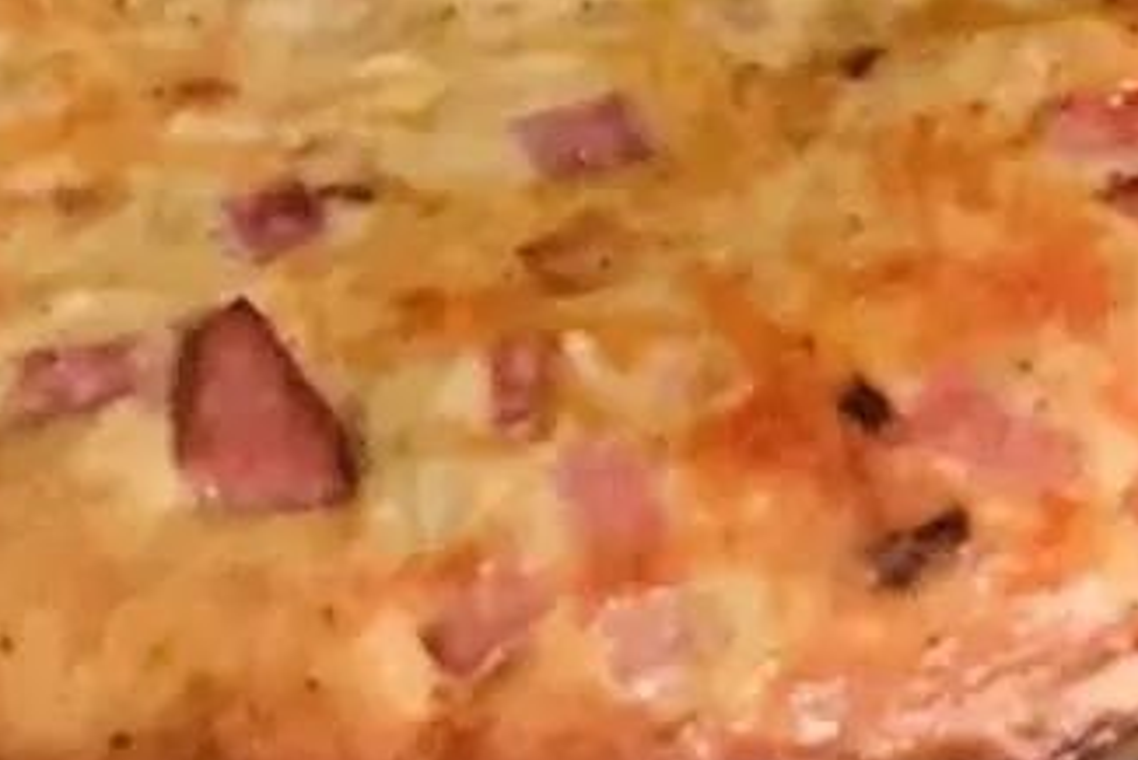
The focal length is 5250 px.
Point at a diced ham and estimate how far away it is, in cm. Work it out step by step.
Pixel: (253, 418)
Endpoints: (197, 323), (306, 509)
Apparent span = √((306 − 197)² + (509 − 323)²) = 216 px
Physical span ≈ 2.1 cm
Depth = focal length × physical span ÷ apparent span = 5250 × 2.1 ÷ 216 = 51.0 cm
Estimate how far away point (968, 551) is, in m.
0.506
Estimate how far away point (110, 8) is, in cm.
56.3
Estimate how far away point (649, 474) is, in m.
0.508
